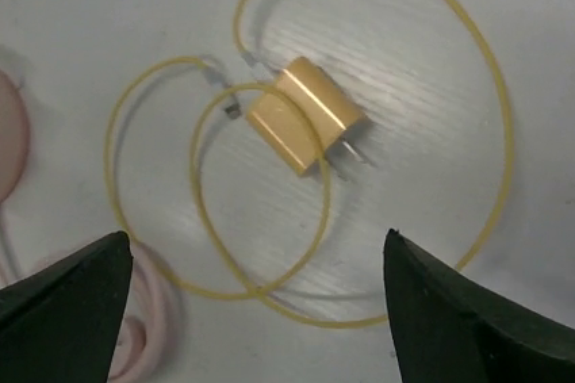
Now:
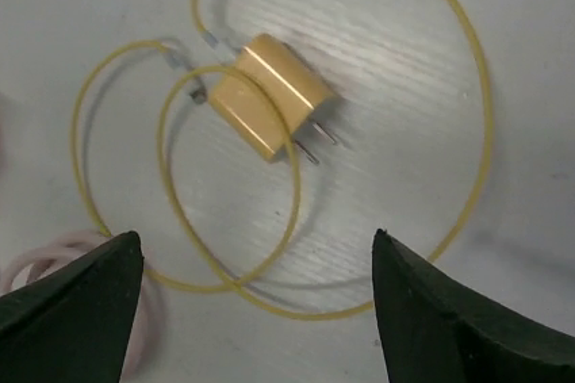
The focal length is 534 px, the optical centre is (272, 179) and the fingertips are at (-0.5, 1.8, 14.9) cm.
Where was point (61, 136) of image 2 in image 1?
[94, 142]
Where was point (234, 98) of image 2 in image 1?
[271, 114]
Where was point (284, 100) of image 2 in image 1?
[319, 119]
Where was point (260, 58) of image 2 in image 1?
[296, 79]
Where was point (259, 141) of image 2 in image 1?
[291, 156]
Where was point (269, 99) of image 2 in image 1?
[305, 117]
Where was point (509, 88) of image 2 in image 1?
[528, 120]
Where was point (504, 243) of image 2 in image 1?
[519, 265]
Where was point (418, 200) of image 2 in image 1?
[439, 220]
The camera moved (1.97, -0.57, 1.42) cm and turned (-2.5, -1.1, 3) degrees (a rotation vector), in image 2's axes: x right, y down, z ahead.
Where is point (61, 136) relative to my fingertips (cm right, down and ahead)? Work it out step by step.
Same point in image 1: (94, 142)
Lens distortion: small
With the camera's turn undone = (94, 142) rotated by (2.5, 1.1, -3) degrees = (102, 128)
Disparity in x = 102 − 61 = 41 px
Pixels from centre = 102 − 272 = -170 px
Depth = (focal length × move right − pixels from centre × move ahead) / disparity = (534 × 1.97 − (-170) × 1.42) / 41 = (1051.98 − (-241.4)) / 41 = 1293.38 / 41 = 31.5 cm
Right of the camera = (x − centre x) × depth / focal length = (61 − 272) × 31.5 / 534 = -12.4 cm
Down from the camera = (y − centre y) × depth / focal length = (136 − 179) × 31.5 / 534 = -2.5 cm
From the fingertips = (right, down, depth) − fingertips = (-12.4, -2.5, 31.5) − (-0.5, 1.8, 14.9) = (-11.9, -4.3, 16.6) cm
Would closing now pinch that exact spot? no
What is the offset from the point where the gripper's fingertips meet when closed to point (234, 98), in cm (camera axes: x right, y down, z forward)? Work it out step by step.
Same point in image 1: (271, 114)
Lens distortion: small
With the camera's turn undone = (271, 114) rotated by (2.5, 1.1, -3) degrees = (277, 90)
Disparity in x = 277 − 234 = 43 px
Pixels from centre = 277 − 272 = 5 px
Depth = (focal length × move right − pixels from centre × move ahead) / disparity = (534 × 1.97 − 5 × 1.42) / 43 = (1051.98 − 7.1) / 43 = 1044.88 / 43 = 24.3 cm
Right of the camera = (x − centre x) × depth / focal length = (234 − 272) × 24.3 / 534 = -1.7 cm
Down from the camera = (y − centre y) × depth / focal length = (98 − 179) × 24.3 / 534 = -3.7 cm
From the fingertips = (right, down, depth) − fingertips = (-1.7, -3.7, 24.3) − (-0.5, 1.8, 14.9) = (-1.2, -5.5, 9.4) cm
Would closing now pinch that exact spot? no
